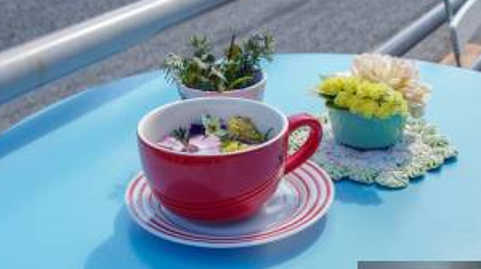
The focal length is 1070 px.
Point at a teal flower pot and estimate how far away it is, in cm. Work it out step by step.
Position in the image: (364, 130)
Edge pixels: (331, 125), (401, 133)
Span in the image = √((401 − 331)² + (133 − 125)²) = 70 px
Physical span ≈ 6.1 cm
Depth = focal length × physical span ÷ span in the image = 1070 × 6.1 ÷ 70 = 93.2 cm
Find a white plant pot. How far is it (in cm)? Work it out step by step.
Position in the image: (234, 93)
Edge pixels: (180, 93), (265, 88)
Span in the image = √((265 − 180)² + (93 − 88)²) = 85 px
Physical span ≈ 7.5 cm
Depth = focal length × physical span ÷ span in the image = 1070 × 7.5 ÷ 85 = 94.4 cm
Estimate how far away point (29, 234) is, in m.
0.824
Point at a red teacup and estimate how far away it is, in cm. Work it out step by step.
Position in the image: (223, 168)
Edge pixels: (143, 168), (319, 143)
Span in the image = √((319 − 143)² + (168 − 143)²) = 178 px
Physical span ≈ 13.1 cm
Depth = focal length × physical span ÷ span in the image = 1070 × 13.1 ÷ 178 = 78.7 cm
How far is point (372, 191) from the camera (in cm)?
88.3
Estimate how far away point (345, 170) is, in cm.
90.2
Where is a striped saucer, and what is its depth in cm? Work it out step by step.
Position in the image: (247, 232)
Edge pixels: (137, 223), (332, 200)
Span in the image = √((332 − 137)² + (223 − 200)²) = 196 px
Physical span ≈ 15.2 cm
Depth = focal length × physical span ÷ span in the image = 1070 × 15.2 ÷ 196 = 83.0 cm
